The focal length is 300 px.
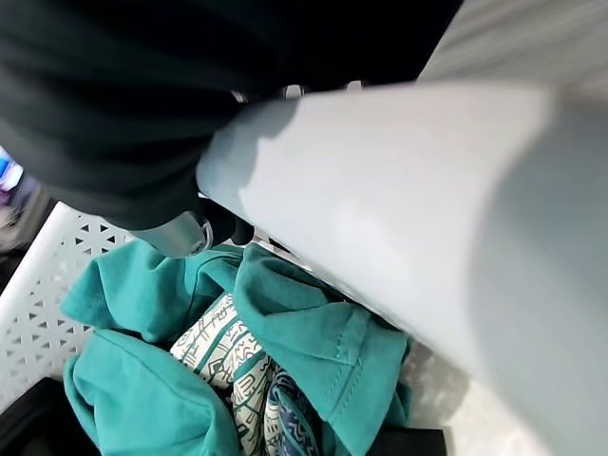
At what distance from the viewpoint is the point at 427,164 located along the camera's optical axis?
5.0cm

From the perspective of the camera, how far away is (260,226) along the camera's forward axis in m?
0.08

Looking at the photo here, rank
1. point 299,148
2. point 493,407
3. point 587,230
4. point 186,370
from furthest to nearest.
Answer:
point 186,370 → point 493,407 → point 299,148 → point 587,230

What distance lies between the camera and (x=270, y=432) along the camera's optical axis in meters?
0.12

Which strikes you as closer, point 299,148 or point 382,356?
point 299,148

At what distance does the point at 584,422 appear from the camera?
4.0cm

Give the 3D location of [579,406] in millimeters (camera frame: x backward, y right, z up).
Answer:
(-40, 40, -22)

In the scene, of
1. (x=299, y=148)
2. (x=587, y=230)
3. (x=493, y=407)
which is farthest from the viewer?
(x=493, y=407)

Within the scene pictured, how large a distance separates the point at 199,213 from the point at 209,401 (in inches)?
3.48

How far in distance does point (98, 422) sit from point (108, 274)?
79 mm

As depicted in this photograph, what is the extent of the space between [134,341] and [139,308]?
0.73 inches

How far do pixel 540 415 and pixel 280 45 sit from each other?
8.1 cm

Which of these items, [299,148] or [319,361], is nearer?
[299,148]

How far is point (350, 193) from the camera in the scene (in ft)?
0.19

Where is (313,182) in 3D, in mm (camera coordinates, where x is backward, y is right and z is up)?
(-63, 5, 12)

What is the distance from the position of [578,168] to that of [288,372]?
10.5 cm

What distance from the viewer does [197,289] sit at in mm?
179

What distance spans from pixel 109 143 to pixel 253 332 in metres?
0.08

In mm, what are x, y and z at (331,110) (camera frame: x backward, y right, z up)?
(-61, 8, 27)

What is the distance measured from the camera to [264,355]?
0.13m

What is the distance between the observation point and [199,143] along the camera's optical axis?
73 mm

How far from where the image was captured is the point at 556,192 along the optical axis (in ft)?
0.14
